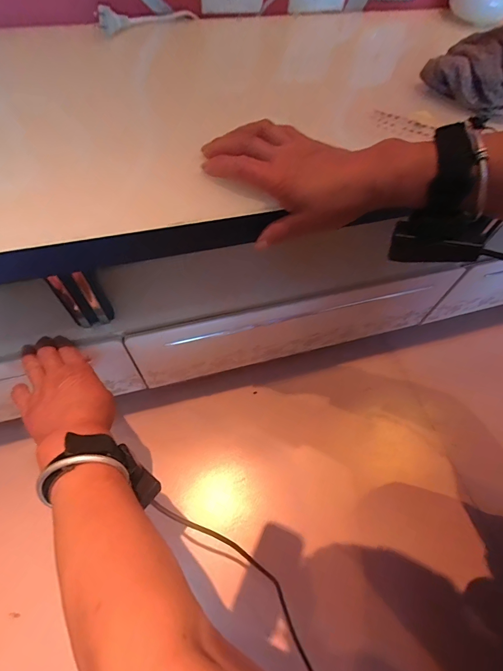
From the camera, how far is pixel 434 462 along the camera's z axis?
58.8 cm

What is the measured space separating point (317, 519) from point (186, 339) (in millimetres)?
355

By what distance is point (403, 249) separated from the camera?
0.975 ft

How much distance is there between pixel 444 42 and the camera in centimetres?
54.2

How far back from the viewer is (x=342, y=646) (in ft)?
1.493

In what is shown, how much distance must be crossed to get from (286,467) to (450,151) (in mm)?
491

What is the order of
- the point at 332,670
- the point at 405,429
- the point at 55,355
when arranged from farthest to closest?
the point at 405,429 → the point at 332,670 → the point at 55,355

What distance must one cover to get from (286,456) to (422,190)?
459 millimetres

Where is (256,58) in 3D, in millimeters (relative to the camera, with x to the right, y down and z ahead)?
(8, -439, 561)

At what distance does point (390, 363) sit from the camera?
2.210 feet

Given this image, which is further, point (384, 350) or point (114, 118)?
point (384, 350)

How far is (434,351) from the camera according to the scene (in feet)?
2.236

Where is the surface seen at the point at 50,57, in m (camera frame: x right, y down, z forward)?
(-0.273, -0.376, 0.477)

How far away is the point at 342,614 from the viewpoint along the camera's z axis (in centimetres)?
47.5

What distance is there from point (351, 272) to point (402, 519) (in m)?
0.409

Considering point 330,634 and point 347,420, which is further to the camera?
point 347,420

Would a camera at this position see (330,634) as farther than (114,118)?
No

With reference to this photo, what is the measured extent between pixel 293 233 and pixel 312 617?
521 mm

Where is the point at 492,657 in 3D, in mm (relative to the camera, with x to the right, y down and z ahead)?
(336, 451, 456)

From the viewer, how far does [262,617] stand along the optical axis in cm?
46.6

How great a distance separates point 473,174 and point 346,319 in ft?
1.025

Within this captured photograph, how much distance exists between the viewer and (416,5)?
1.717 feet

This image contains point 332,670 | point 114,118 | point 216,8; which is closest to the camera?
point 332,670
